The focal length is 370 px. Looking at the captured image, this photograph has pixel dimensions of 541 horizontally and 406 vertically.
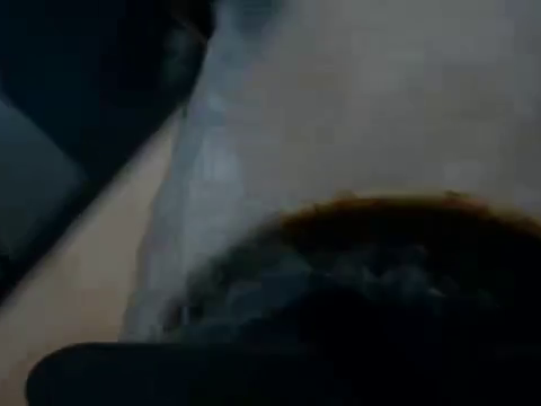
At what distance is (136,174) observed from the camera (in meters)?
0.214

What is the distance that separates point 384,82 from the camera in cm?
14.4

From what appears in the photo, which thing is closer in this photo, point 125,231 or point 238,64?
point 238,64

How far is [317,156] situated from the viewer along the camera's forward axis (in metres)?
0.149

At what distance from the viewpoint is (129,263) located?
21.2cm

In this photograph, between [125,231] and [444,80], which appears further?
[125,231]

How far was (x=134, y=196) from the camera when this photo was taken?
21.4cm

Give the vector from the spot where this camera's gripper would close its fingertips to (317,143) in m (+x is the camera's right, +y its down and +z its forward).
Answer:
(0.000, -0.043, 0.042)

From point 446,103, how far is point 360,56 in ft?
0.129

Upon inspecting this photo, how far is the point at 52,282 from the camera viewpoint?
0.229 m

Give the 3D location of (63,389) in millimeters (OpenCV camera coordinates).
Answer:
(-20, 18, 37)

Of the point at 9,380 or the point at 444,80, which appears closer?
the point at 444,80

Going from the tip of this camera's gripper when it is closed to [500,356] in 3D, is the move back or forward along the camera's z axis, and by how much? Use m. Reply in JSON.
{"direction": "back", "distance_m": 0.074}

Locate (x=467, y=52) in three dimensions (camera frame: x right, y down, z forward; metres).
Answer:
(0.078, -0.059, 0.138)

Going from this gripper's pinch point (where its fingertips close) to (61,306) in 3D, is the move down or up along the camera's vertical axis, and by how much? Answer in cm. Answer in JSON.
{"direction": "down", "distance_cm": 4.2}

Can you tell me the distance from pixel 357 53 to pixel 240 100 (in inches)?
2.07

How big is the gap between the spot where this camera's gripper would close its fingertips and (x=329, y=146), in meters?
0.059

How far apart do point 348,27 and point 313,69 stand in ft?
0.071

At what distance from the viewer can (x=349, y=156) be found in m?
0.146

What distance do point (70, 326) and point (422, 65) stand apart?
0.233 meters

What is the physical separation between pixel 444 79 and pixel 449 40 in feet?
0.053

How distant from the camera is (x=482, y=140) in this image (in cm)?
13.5

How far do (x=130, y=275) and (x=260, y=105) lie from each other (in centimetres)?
12.4

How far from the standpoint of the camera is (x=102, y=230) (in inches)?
8.65

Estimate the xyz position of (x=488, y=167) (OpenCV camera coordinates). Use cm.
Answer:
(8.4, -1.4, 13.3)
